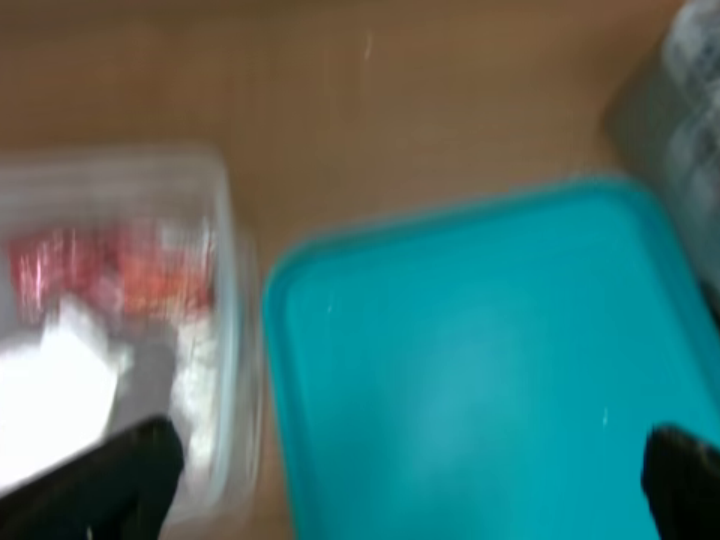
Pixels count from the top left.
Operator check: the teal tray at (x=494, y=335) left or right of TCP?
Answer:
right
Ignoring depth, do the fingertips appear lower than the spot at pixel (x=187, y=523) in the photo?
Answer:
no
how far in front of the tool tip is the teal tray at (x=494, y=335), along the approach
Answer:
22.1 cm
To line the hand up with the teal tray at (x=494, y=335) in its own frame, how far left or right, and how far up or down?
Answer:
right by 5.7 cm and down by 12.1 cm
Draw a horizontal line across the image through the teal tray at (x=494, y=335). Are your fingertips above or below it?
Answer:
below
